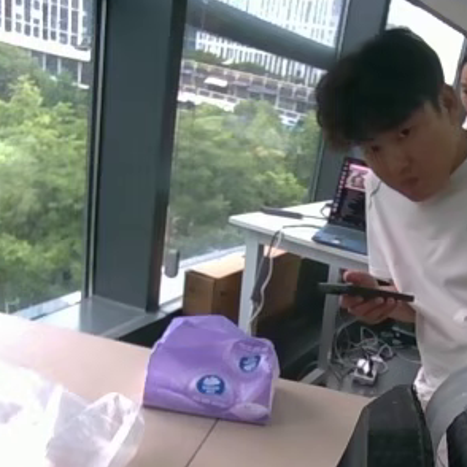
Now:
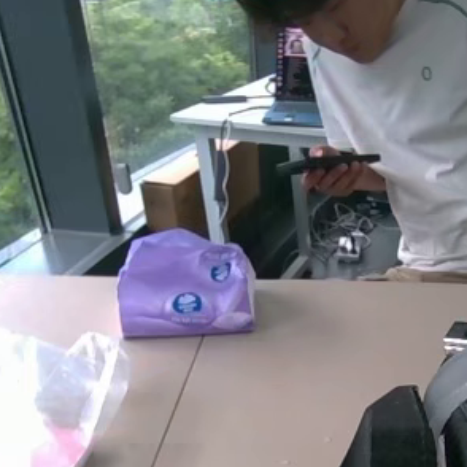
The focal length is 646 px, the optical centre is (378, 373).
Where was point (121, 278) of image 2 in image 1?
[156, 349]
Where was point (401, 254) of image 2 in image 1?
[417, 385]
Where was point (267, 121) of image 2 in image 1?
[316, 239]
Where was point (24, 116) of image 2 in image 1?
[98, 191]
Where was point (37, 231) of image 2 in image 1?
[78, 294]
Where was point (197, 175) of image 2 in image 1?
[240, 274]
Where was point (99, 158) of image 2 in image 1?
[155, 240]
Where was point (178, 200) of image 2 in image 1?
[217, 293]
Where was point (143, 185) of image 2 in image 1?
[188, 272]
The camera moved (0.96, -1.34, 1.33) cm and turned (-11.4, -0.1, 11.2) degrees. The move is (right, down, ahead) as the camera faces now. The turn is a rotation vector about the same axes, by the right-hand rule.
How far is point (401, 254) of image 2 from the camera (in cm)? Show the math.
Same point in image 1: (417, 385)
Lens distortion: small
Without the rotation = (417, 385) rotated by (11.4, 0.1, -11.2) degrees = (408, 248)
Disparity in x = 408 − 401 = 7 px, too small to triangulate
Estimated depth ≈ 99.3 cm
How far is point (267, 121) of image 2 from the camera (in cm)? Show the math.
Same point in image 1: (316, 239)
Lens distortion: small
Without the rotation = (316, 239) rotated by (11.4, 0.1, -11.2) degrees = (274, 114)
Disparity in x = 274 − 267 = 7 px, too small to triangulate
Estimated depth ≈ 114.4 cm
